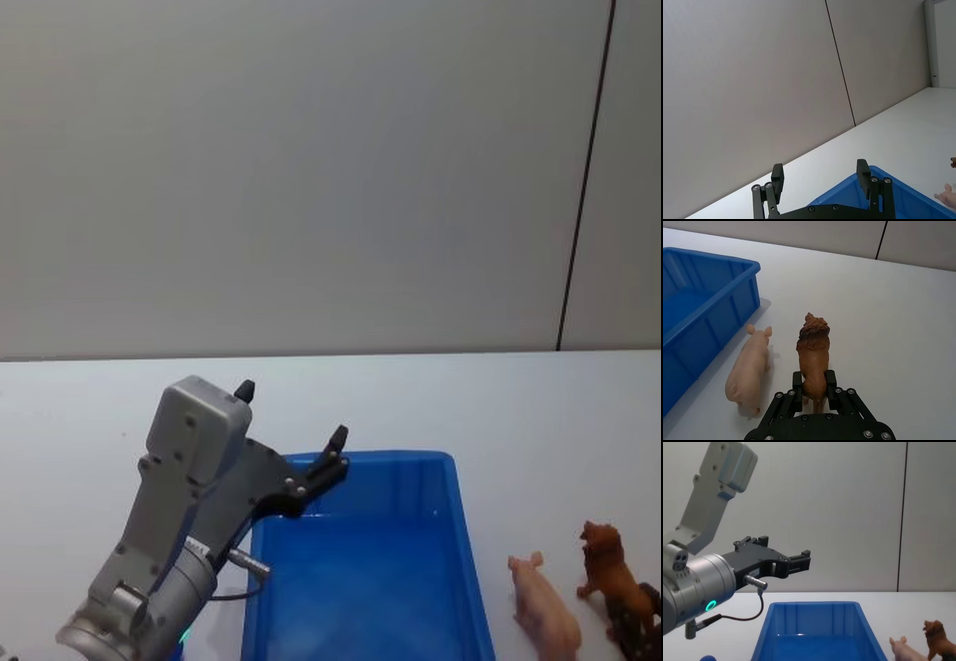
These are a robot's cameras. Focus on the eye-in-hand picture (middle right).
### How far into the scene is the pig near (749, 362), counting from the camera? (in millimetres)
About 169 millimetres.

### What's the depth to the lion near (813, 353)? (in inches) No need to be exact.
About 7 inches.

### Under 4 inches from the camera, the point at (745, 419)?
No.

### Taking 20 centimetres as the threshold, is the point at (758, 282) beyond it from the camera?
Yes.

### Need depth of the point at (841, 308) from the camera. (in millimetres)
About 315 millimetres.

